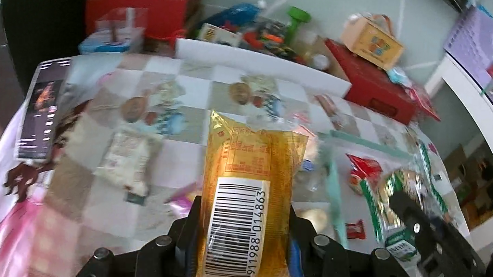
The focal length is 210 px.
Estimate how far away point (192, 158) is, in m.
0.258
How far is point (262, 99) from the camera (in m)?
0.353
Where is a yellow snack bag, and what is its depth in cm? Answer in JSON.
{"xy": [250, 168], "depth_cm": 9.5}
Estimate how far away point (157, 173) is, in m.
0.233
